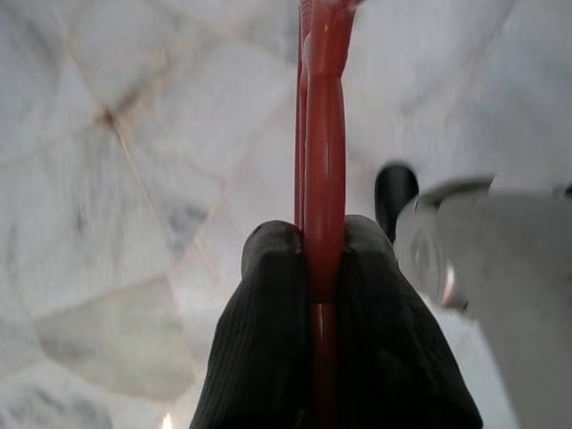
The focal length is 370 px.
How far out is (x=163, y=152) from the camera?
664 millimetres

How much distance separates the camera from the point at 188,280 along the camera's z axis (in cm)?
68.3

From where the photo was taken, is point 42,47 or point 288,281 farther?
point 42,47

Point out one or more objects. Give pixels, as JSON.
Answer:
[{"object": "red hanger", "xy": [323, 152]}]

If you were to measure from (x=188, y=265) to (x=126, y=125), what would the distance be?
0.942ft

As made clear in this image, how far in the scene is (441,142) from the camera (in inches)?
23.31

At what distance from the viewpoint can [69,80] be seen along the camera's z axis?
0.687 m

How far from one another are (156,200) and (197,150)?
12.5cm

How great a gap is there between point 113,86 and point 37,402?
68.6 cm

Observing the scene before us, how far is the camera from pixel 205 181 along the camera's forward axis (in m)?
0.656

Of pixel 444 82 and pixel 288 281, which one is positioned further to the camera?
pixel 444 82

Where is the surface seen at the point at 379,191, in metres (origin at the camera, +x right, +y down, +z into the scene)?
(0.149, -0.037, 0.603)

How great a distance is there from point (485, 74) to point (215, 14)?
46.2 cm

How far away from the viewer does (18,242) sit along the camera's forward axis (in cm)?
74.0

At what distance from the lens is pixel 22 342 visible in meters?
0.764

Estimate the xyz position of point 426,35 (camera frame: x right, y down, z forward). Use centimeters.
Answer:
(22.1, -29.0, 58.2)

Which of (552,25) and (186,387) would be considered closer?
(552,25)

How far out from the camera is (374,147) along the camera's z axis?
0.603 m
